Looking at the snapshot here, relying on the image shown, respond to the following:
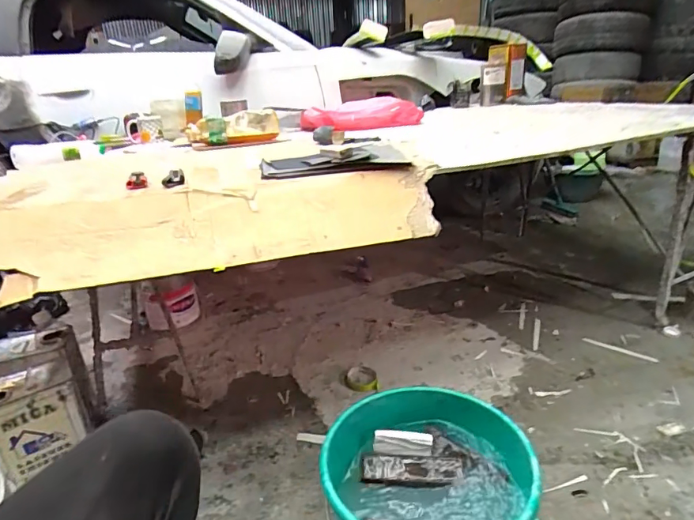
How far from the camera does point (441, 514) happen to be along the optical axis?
1.939 ft

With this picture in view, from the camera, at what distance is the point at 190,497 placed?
17.05 inches

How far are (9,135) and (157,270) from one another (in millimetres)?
1423

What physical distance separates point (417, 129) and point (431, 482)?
4.257ft

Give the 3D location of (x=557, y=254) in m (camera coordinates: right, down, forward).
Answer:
(0.849, -0.021, 1.806)

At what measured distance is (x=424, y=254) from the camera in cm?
187.0

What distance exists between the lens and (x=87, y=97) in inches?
66.94

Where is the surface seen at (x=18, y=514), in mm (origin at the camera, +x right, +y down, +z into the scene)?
(-278, 215, 380)

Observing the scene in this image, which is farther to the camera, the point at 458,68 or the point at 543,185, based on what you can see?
the point at 543,185

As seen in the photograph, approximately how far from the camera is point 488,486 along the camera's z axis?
613mm

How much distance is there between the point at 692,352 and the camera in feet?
3.955

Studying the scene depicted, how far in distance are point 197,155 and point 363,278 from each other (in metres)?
0.738

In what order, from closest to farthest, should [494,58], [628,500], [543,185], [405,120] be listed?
[628,500], [405,120], [494,58], [543,185]

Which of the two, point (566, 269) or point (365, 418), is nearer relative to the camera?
point (365, 418)

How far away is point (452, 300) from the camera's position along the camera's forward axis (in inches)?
59.98

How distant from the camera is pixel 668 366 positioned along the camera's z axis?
115.6 cm

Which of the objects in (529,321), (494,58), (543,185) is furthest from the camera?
(543,185)

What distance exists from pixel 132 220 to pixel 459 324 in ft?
3.288

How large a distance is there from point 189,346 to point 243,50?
129.7 centimetres

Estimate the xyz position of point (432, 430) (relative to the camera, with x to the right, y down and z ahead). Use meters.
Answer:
(0.135, 0.267, 0.704)

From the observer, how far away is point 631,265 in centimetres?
169.6

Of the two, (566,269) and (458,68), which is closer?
(566,269)

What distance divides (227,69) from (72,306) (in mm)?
1053
